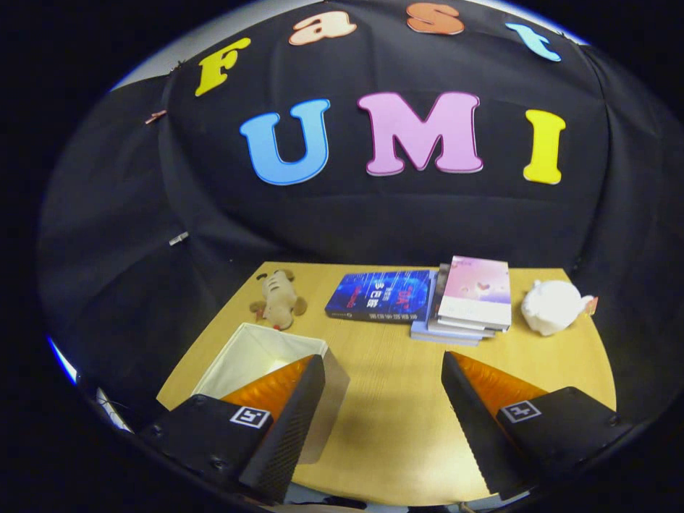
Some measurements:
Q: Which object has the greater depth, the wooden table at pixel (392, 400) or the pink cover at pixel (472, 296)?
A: The pink cover.
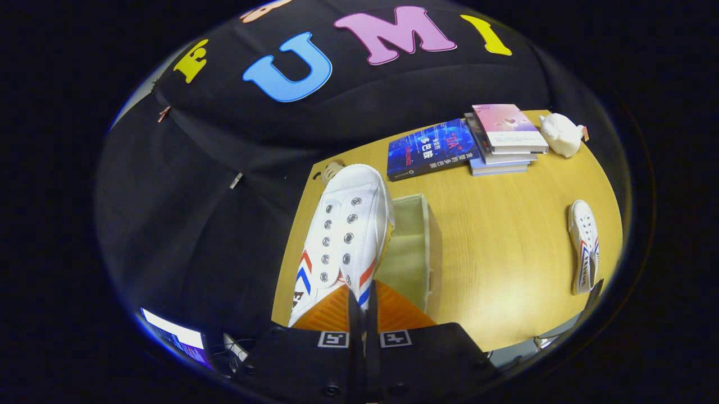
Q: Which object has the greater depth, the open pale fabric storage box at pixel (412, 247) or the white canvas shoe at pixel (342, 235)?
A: The open pale fabric storage box.
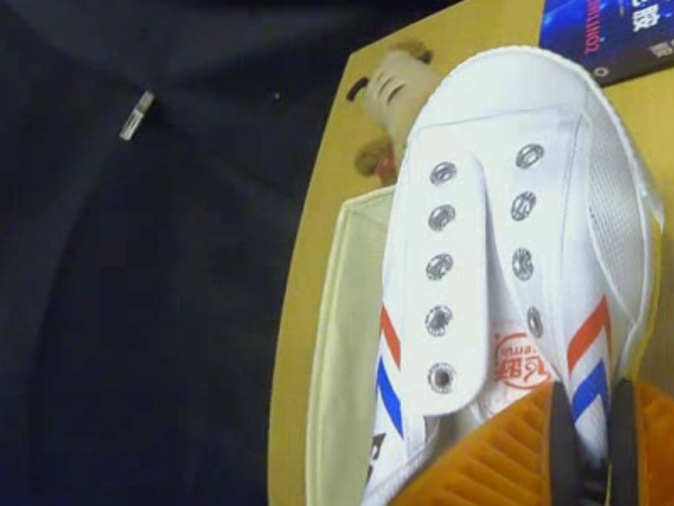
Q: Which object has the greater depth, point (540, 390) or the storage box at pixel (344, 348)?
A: The storage box at pixel (344, 348).
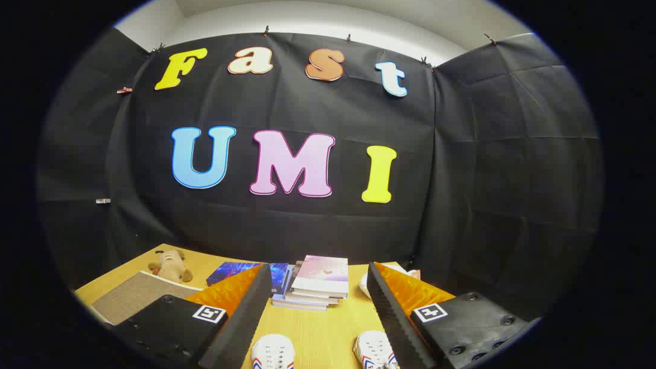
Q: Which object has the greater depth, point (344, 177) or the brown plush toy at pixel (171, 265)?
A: Point (344, 177).
